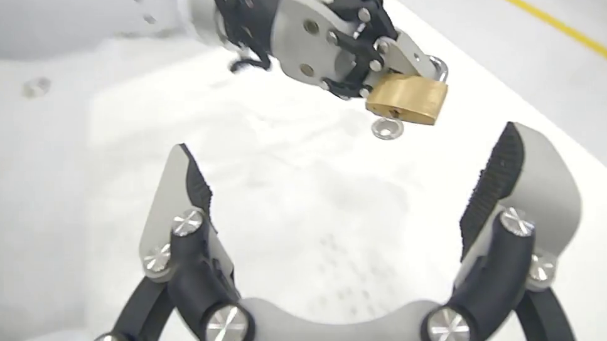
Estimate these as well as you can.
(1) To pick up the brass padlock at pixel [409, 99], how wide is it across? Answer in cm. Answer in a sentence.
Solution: The brass padlock at pixel [409, 99] is approximately 3.0 centimeters in width.
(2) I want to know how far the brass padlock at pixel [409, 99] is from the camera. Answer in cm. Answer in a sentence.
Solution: The distance between the lens and the brass padlock at pixel [409, 99] is 18.5 centimeters.
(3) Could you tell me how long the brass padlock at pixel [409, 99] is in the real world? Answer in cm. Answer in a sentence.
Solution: Judging from the image, the brass padlock at pixel [409, 99] is about 4.6 centimeters long.
